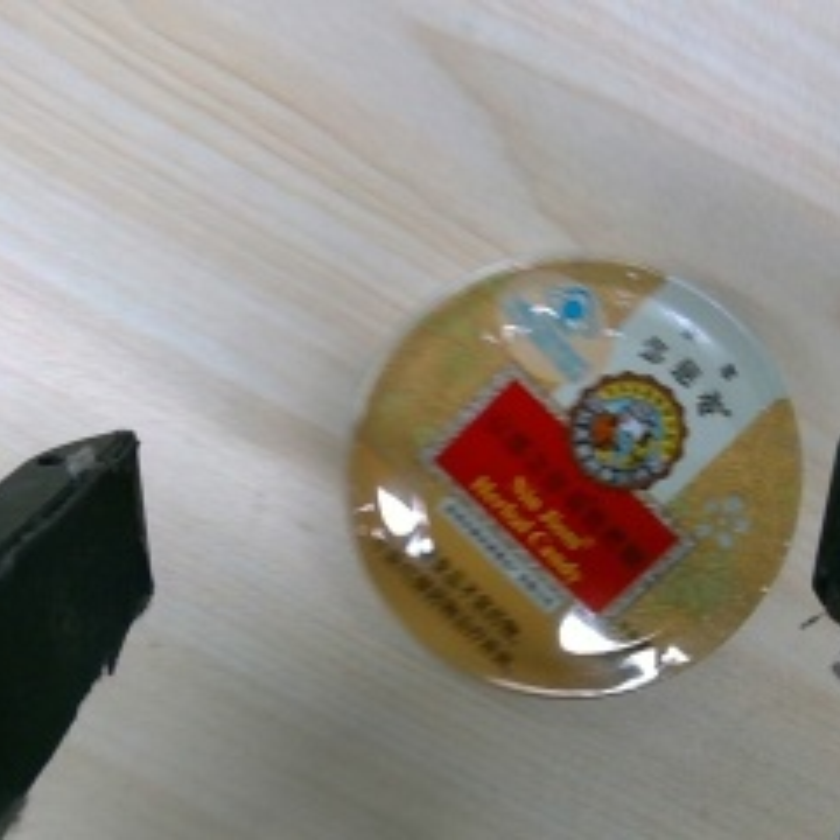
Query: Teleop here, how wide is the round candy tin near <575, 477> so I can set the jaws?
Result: 7 cm
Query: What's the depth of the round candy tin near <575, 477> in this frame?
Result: 12 cm
